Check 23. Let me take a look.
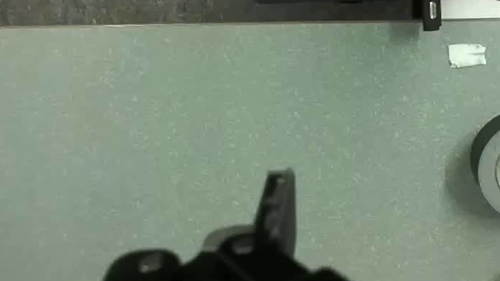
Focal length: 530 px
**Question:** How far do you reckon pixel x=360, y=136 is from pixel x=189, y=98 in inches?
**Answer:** around 8.4 inches

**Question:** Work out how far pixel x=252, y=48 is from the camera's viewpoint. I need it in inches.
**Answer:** around 25.0 inches

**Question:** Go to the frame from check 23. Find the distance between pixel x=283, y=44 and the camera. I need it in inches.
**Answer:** around 24.6 inches

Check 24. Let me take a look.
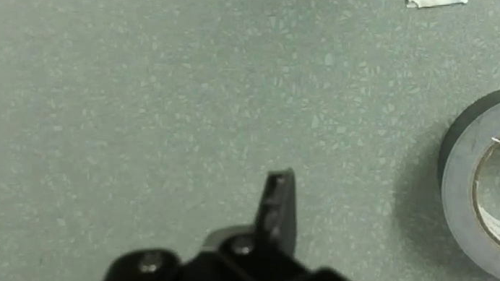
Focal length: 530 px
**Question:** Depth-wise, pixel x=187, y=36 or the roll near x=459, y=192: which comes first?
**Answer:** the roll near x=459, y=192

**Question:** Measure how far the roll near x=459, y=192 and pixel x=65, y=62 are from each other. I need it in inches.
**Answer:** around 12.0 inches

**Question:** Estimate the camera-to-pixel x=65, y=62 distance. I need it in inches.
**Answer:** around 16.9 inches

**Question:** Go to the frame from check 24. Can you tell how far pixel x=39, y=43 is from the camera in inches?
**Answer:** around 17.0 inches

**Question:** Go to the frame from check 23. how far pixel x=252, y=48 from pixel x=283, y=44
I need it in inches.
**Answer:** around 1.5 inches

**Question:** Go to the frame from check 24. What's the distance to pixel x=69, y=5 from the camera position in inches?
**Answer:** around 16.5 inches

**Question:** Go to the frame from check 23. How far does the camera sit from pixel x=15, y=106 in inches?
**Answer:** around 28.5 inches

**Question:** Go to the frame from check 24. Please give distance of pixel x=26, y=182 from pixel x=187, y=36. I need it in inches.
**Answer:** around 7.2 inches

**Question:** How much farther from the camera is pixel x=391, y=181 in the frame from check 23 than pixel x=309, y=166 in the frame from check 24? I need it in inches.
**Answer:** 9.7 inches

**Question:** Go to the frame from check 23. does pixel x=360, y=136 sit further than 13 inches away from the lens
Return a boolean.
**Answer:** true

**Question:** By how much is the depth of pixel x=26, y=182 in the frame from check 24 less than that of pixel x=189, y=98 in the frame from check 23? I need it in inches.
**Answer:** 8.2 inches

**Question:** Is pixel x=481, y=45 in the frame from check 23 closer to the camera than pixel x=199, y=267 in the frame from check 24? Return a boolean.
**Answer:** false

